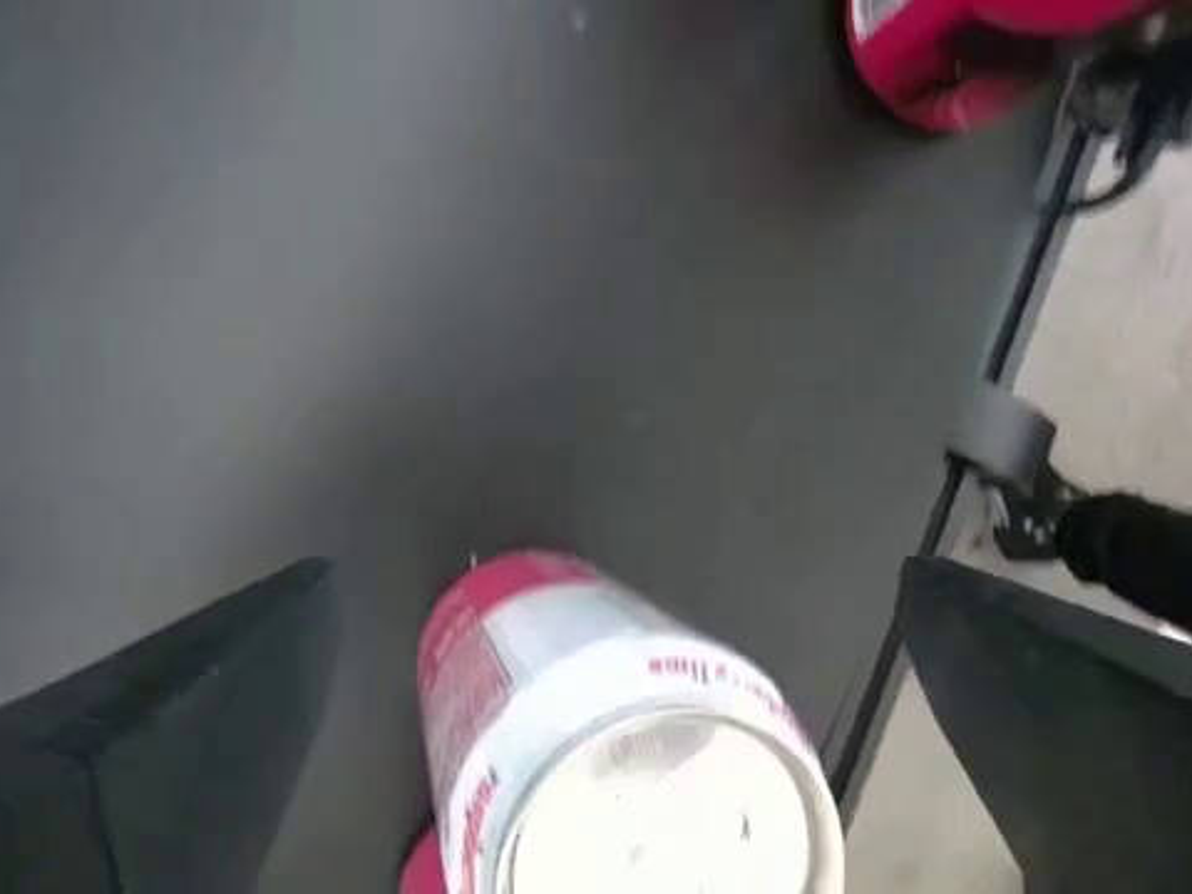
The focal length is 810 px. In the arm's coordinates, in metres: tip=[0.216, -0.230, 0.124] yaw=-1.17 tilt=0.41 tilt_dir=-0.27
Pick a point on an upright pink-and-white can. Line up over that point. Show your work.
Upright pink-and-white can: pixel (574, 731)
Spot straight below the gripper: (466, 508)
Error right in the image ≈ -0.002 m
Error up in the image ≈ -0.024 m
Image right, in the arm's axes = (cos(yaw), sin(yaw)) = (cos(-1.17), sin(-1.17)) = (0.390, -0.921)
Image up, in the arm's axes = (-sin(yaw), cos(yaw)) = (0.921, 0.390)
Move = error right × image right + error up × image up = -0.002 × (0.390, -0.921) + (-0.024) × (0.921, 0.390) = (-0.023, -0.008) m
Target = tip + move = (0.216, -0.230) + (-0.023, -0.008) = (0.193, -0.238) m
Length of the move = √((-0.023)² + (-0.008)²) = 0.024 m
Already lined up (within 0.02 m)? 0.024 ≥ 0.02, so no
